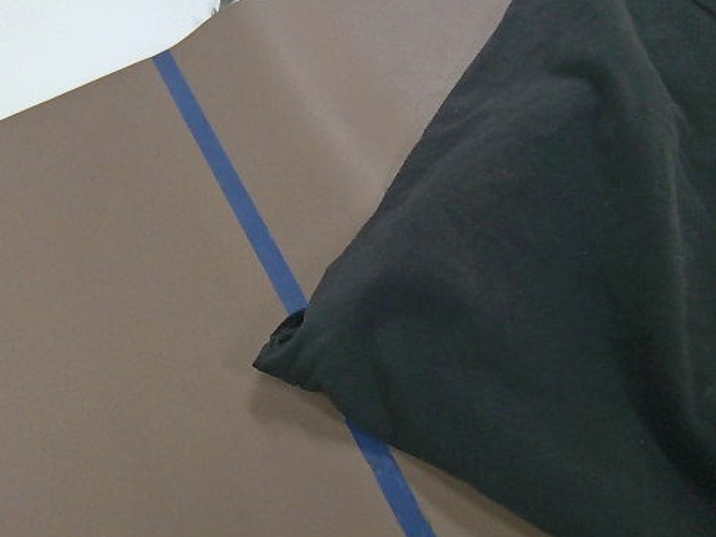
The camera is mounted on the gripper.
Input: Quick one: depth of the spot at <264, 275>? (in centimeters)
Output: 30.5 cm
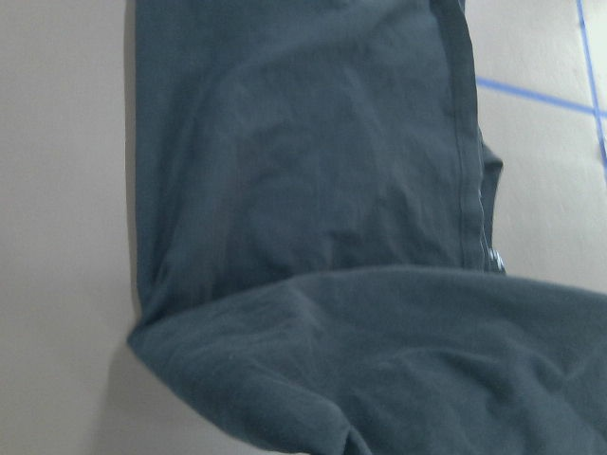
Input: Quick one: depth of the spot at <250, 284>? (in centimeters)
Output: 32.5 cm
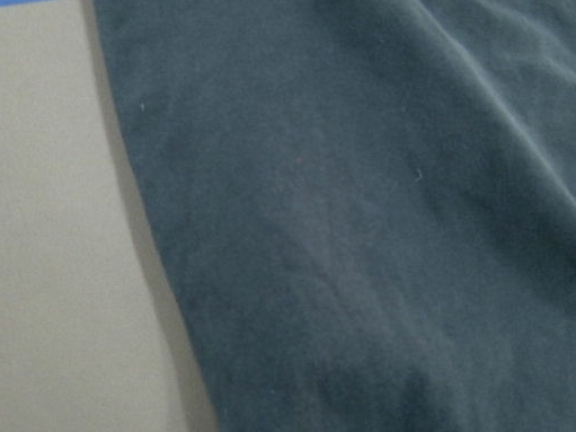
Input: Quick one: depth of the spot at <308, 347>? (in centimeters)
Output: 15.2 cm
